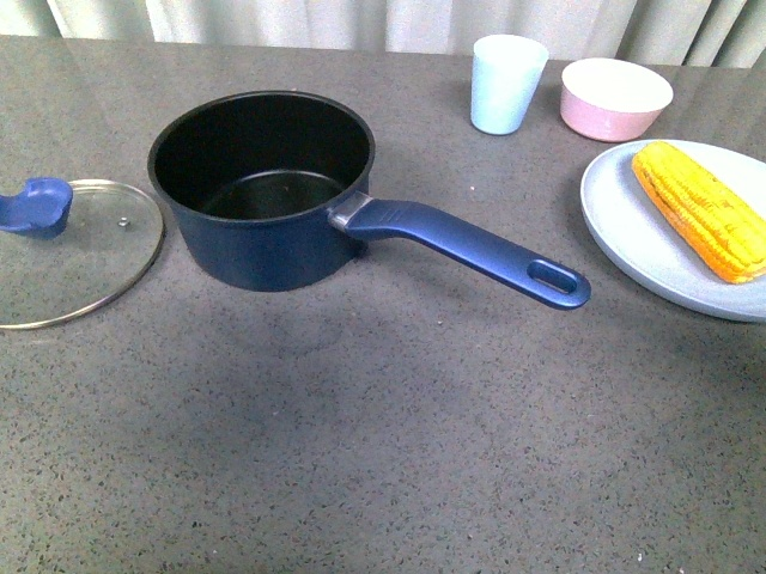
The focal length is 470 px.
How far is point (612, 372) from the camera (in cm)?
34.6
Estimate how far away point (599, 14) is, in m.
0.614
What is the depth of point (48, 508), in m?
0.278
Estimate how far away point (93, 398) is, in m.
0.322
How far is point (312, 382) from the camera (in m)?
0.332
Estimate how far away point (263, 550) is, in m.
0.267
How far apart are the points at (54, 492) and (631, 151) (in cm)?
54.5
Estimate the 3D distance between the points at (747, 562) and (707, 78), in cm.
64.0
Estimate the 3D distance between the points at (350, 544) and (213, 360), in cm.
16.1
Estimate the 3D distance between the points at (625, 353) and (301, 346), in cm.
24.7
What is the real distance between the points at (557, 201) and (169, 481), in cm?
40.7
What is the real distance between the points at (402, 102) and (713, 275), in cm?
38.3
